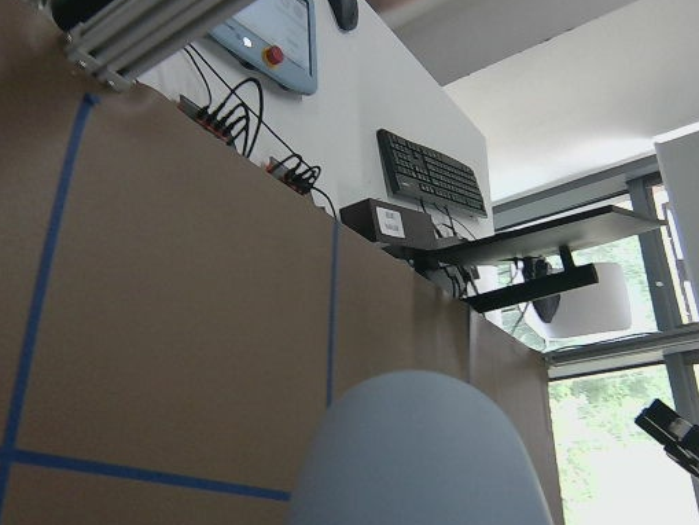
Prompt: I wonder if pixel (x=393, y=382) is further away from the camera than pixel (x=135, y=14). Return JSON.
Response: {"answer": false}

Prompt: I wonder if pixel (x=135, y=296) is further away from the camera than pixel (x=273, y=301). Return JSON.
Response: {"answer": false}

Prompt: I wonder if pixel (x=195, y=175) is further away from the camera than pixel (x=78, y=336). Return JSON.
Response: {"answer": true}

